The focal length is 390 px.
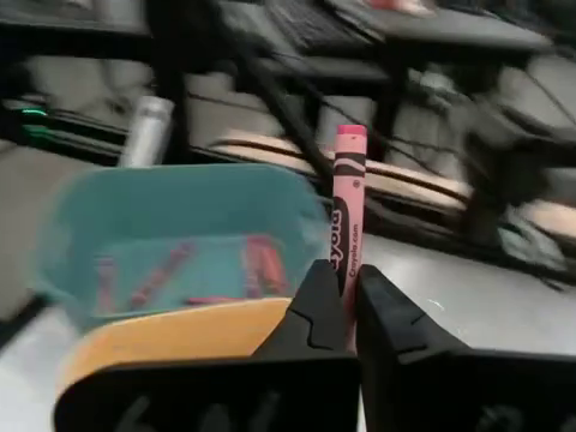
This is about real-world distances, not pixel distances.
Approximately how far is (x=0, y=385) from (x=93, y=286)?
0.295 ft

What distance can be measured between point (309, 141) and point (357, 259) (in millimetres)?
315

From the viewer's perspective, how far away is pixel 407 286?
38.4 cm

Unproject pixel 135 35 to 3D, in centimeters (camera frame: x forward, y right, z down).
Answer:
(46.7, -18.1, -21.5)

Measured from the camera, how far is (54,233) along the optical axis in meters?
0.29

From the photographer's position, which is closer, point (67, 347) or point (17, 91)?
point (67, 347)

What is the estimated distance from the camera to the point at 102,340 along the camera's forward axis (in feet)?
0.81

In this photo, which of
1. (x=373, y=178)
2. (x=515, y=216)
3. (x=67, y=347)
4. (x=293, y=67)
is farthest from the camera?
(x=293, y=67)

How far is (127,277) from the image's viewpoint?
0.35 m

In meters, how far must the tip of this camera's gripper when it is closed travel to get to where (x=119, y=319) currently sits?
0.22

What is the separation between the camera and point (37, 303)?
33.3 cm

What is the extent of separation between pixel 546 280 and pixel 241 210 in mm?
334

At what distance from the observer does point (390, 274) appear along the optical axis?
39.4 centimetres

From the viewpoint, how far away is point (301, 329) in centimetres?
6.6

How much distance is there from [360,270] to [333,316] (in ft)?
0.09

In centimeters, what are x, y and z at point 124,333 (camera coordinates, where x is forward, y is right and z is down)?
(25.7, -10.6, 7.6)

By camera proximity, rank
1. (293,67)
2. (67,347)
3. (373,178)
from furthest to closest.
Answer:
(293,67)
(373,178)
(67,347)

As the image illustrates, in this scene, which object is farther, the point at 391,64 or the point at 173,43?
the point at 391,64

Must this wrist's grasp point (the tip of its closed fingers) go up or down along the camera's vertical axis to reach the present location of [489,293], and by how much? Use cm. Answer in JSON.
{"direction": "down", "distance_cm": 6.1}

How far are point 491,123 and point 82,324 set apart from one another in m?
0.39

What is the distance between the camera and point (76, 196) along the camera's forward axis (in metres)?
0.33

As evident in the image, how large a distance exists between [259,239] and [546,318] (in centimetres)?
29.7

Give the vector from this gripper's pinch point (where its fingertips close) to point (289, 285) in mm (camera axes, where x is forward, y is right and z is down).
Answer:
(249, -14, 45)

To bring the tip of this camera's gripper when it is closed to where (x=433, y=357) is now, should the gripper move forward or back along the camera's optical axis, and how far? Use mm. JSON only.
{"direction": "back", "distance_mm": 52}

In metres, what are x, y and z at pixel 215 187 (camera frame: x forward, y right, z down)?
(0.373, -0.068, -0.027)

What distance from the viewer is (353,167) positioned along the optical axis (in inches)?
3.88

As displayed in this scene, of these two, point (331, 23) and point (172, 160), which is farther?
point (331, 23)
